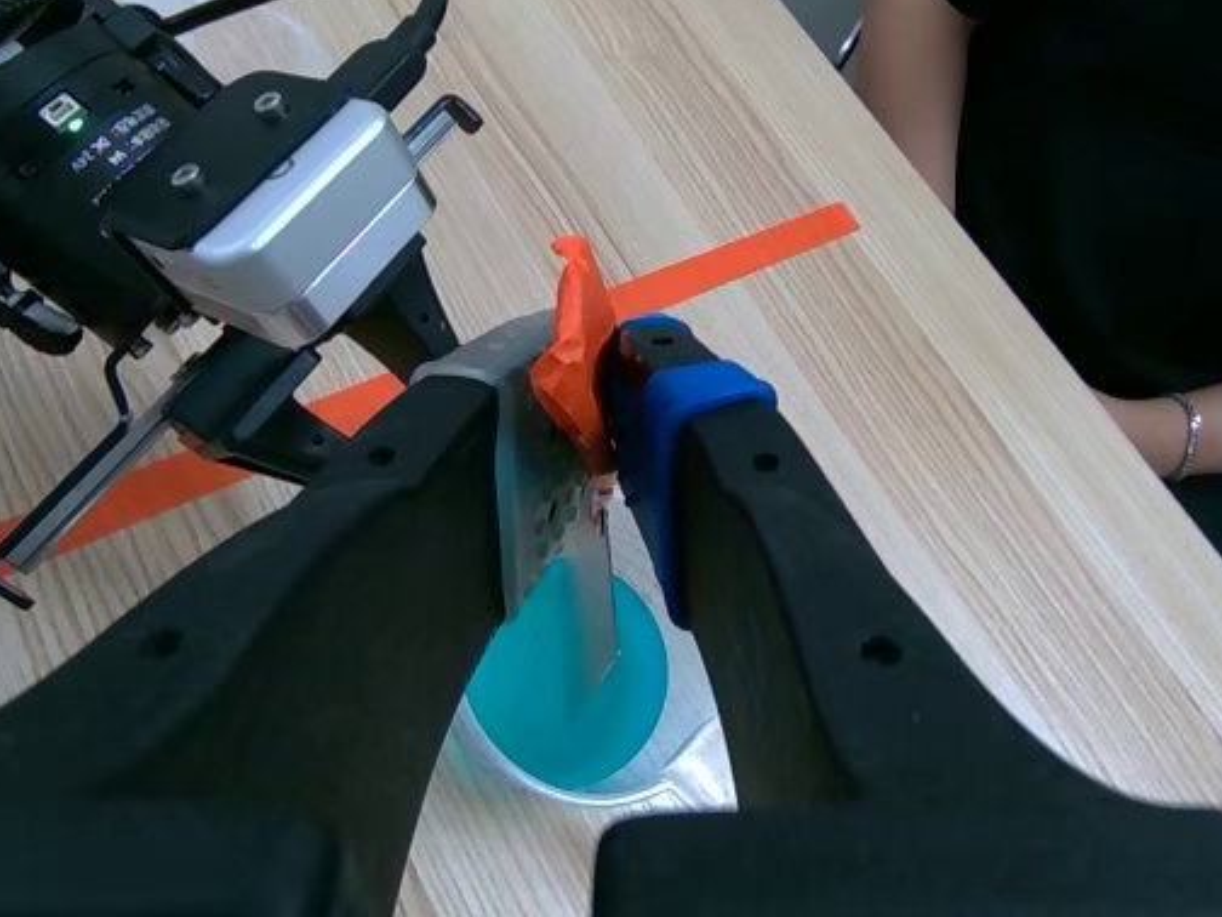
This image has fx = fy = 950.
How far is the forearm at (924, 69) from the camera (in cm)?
70.8
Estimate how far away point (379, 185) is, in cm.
18.3
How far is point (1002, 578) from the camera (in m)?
0.444
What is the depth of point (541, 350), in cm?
11.4
